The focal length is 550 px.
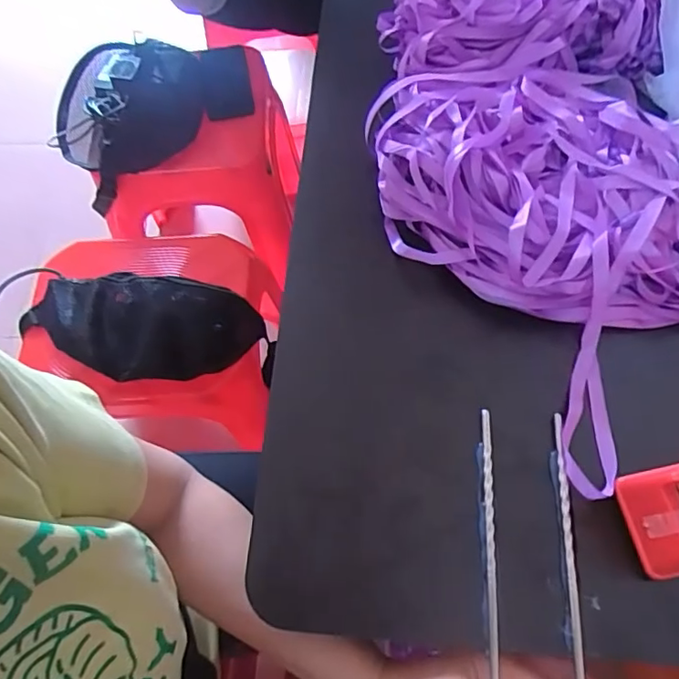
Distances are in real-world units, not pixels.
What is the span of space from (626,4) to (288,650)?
605 mm

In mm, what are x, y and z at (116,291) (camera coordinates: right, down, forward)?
(-283, -61, 698)

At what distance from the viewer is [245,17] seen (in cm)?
106.1

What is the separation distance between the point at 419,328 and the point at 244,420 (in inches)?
17.41

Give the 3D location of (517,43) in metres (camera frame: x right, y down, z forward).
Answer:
(0.166, -0.275, 0.512)

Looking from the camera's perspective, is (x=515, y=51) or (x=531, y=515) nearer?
(x=531, y=515)

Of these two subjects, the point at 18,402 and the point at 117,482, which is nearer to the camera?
the point at 18,402

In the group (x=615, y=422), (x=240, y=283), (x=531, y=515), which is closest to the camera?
(x=531, y=515)

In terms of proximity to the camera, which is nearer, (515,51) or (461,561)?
(461,561)

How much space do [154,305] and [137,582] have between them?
1.473 ft

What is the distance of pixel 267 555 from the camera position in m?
0.345

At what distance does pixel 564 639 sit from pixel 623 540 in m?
0.073

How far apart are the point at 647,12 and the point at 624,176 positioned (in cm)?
22.2

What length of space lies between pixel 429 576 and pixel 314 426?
0.124 metres

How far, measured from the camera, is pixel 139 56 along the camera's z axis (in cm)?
93.7

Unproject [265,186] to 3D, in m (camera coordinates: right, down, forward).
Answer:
(-0.127, -0.260, 0.939)

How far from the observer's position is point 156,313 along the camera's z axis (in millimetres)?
695

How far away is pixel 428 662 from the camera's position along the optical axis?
1.110 ft

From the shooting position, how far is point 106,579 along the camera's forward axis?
277 millimetres

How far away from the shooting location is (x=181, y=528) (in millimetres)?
398

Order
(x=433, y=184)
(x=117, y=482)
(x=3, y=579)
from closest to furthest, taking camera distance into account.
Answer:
(x=3, y=579) < (x=117, y=482) < (x=433, y=184)

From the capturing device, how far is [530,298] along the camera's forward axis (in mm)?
409

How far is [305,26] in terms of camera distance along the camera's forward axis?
3.601ft
